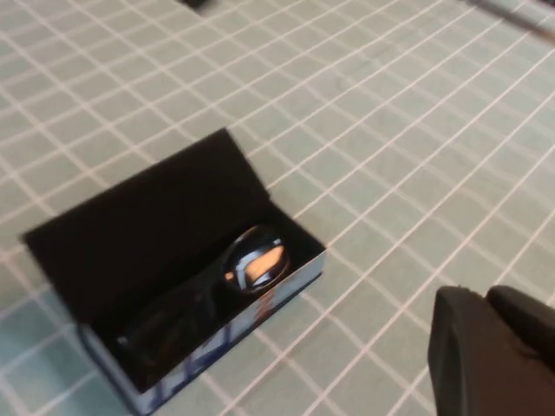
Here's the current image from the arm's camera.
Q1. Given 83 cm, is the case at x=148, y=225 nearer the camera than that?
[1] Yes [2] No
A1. 1

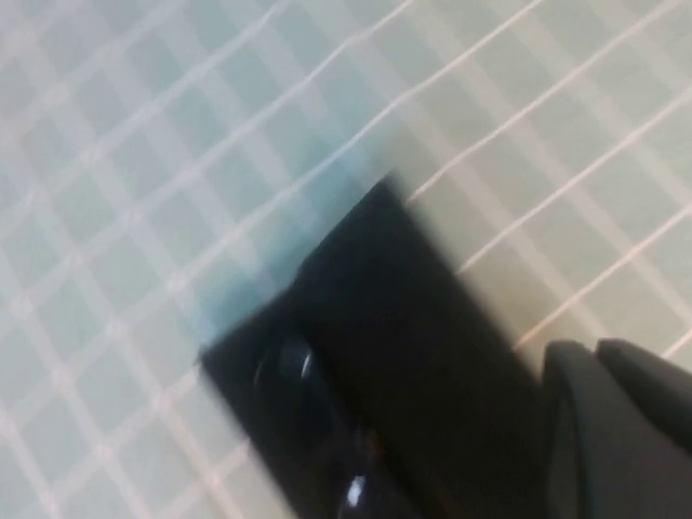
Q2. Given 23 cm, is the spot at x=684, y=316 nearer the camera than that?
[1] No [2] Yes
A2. 1

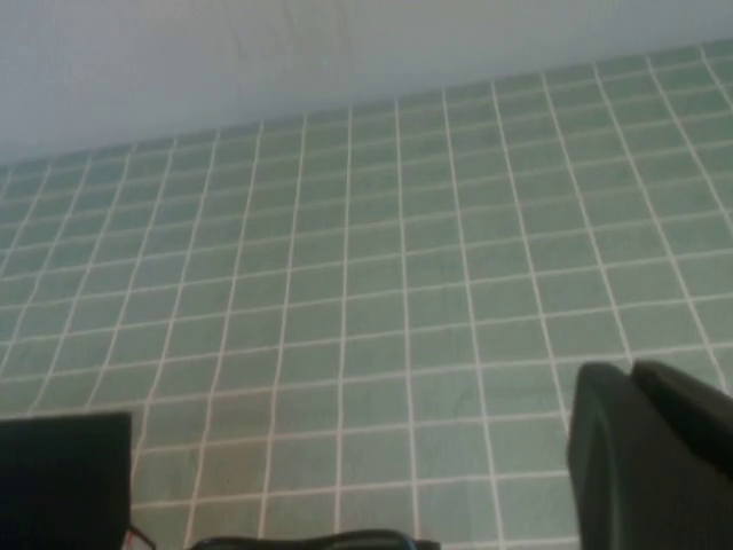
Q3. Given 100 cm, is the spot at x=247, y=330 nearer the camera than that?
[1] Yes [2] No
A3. 1

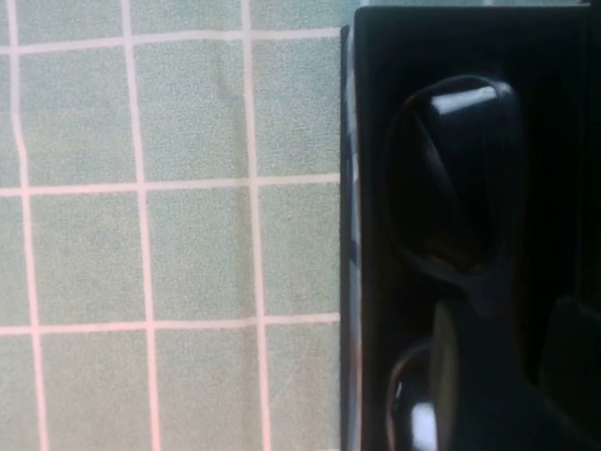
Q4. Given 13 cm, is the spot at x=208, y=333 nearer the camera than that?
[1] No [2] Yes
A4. 1

